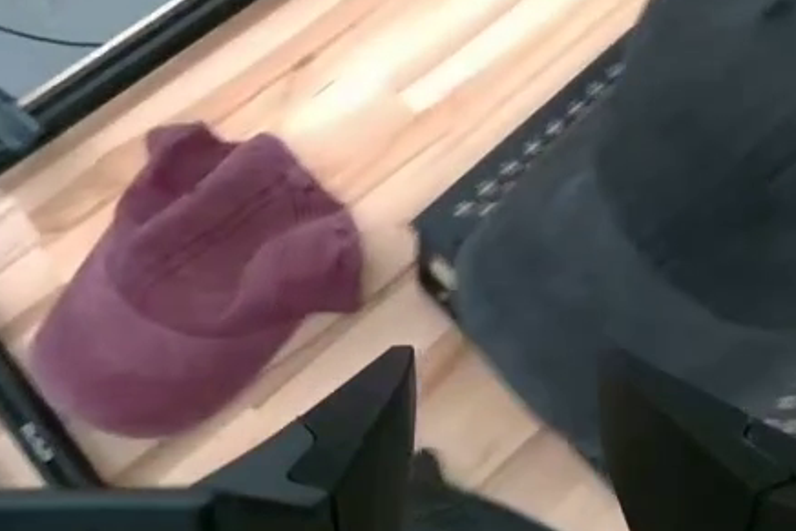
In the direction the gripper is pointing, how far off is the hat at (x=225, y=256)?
26.0 centimetres.
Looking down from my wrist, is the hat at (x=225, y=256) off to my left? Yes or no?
Yes.
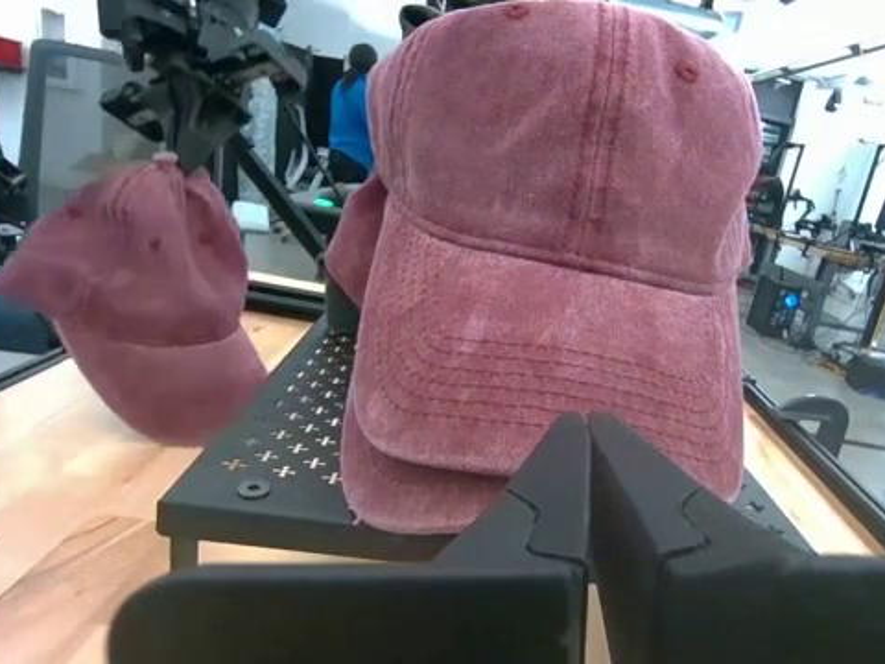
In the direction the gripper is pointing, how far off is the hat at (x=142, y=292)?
27.1 centimetres.
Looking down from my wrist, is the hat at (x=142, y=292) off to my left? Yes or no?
Yes.
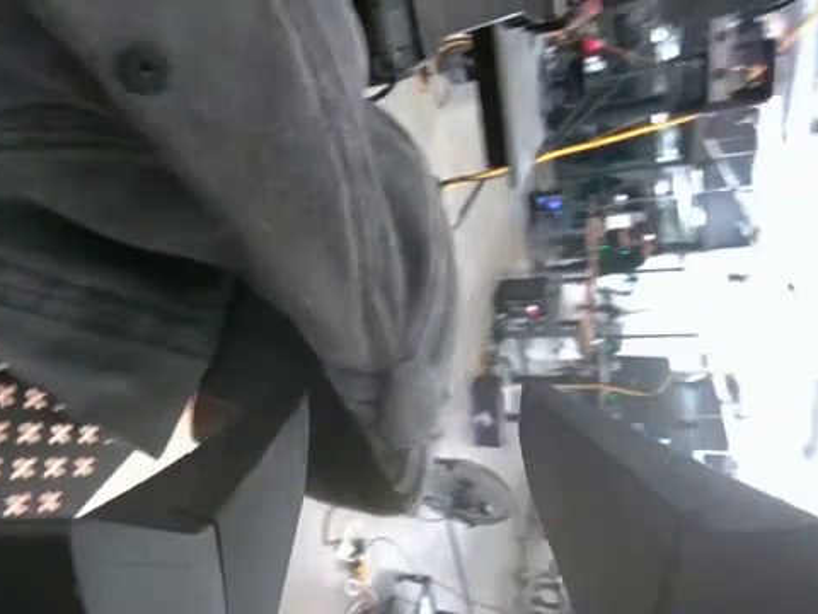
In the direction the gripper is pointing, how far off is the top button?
2.2 centimetres.
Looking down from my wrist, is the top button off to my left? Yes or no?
Yes.
